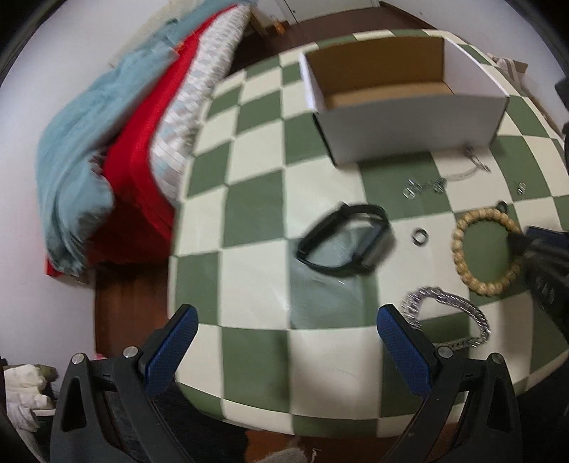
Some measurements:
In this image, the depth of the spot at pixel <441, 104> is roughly 4.3 inches.
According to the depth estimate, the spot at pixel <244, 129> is 10.7 inches from the camera.
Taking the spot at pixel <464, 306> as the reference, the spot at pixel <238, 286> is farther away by 3.3 inches.
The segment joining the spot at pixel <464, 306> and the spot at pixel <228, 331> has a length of 8.3 inches.
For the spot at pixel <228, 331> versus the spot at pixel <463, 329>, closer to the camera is the spot at pixel <463, 329>.
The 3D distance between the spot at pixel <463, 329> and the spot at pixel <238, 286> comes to 8.1 inches.
